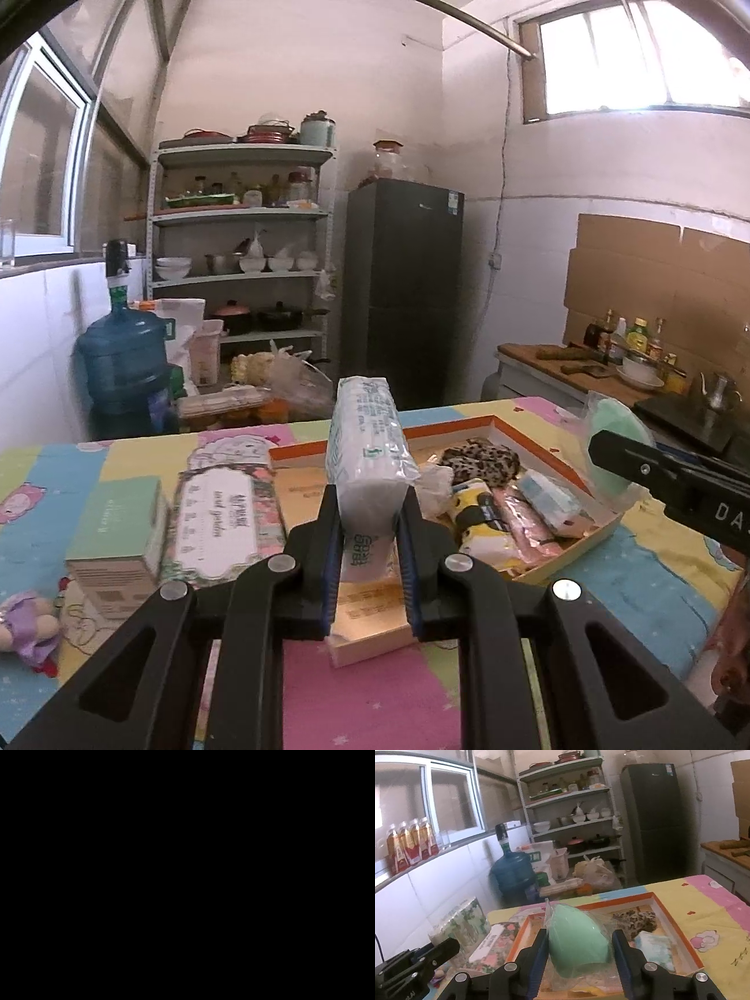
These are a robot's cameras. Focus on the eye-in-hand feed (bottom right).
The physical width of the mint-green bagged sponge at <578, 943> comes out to 37mm.
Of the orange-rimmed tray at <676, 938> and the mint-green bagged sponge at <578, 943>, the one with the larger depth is the orange-rimmed tray.
